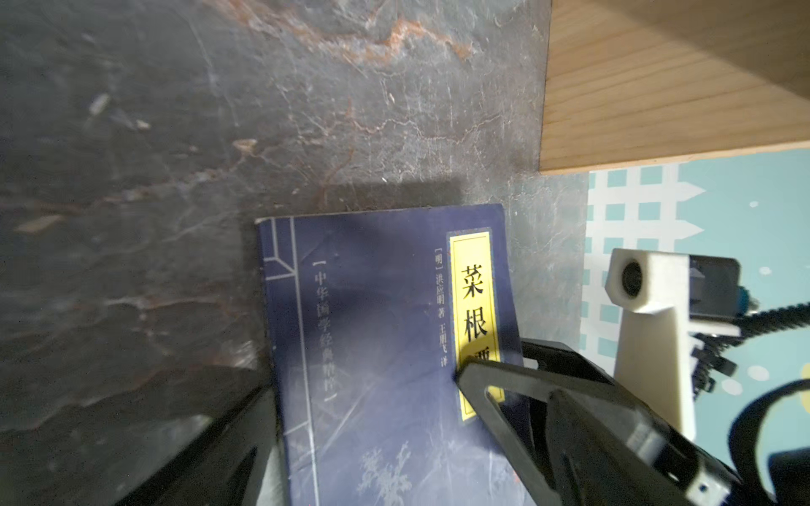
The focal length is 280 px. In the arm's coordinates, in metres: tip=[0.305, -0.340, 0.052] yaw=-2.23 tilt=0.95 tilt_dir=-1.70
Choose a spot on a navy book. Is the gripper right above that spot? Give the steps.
Navy book: pixel (389, 289)
Spot straight below the gripper: (355, 381)
Gap right in the picture ~ 0.016 m
Gap up in the picture ~ 0.033 m
Picture right, in the arm's axes = (cos(yaw), sin(yaw)) = (cos(-2.23), sin(-2.23)) = (-0.612, -0.790)
Picture up, in the arm's axes = (-sin(yaw), cos(yaw)) = (0.790, -0.612)
Move = gap right * picture right + gap up * picture up = 0.016 * (-0.612, -0.790) + 0.033 * (0.790, -0.612) = (0.016, -0.033) m
New position = tip + move = (0.305, -0.340) + (0.016, -0.033) = (0.321, -0.373) m
Length of the move = sqrt(0.016**2 + (-0.033)**2) = 0.037 m
Lined up (within 0.02 m)? 0.037 >= 0.02, so no
